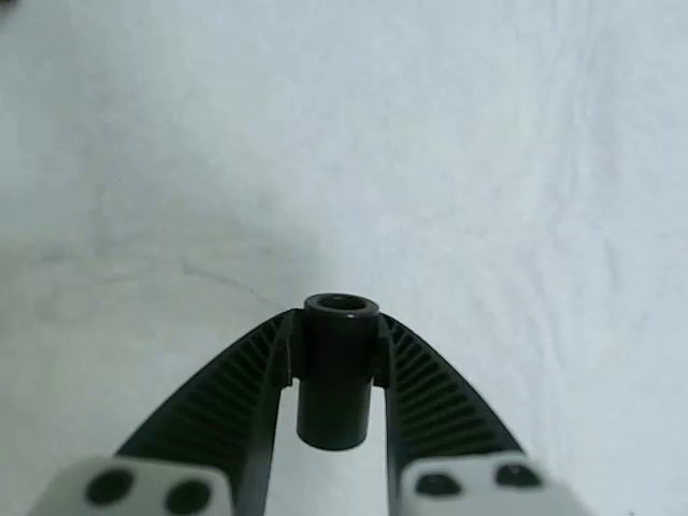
whats closer to the camera point x=145, y=127 or the held sleeve at x=335, y=403

The held sleeve at x=335, y=403 is in front.

What is the depth value of point x=30, y=111 in millimeters?

Its depth is about 154 millimetres.

The held sleeve at x=335, y=403 from point x=122, y=67, distance in millimeters?

I'd say 121 millimetres.

Depth reading at point x=122, y=67 in millimeters?

Its depth is about 152 millimetres.

Is point x=139, y=364 more distant from the camera than 310 millimetres? Return a boolean.

false

What depth would a depth sensor at the camera report for point x=41, y=143 in millimeters?

Somewhere near 155 millimetres.

Estimate depth: point x=597, y=271. [millimeters]

It's 153 millimetres away.

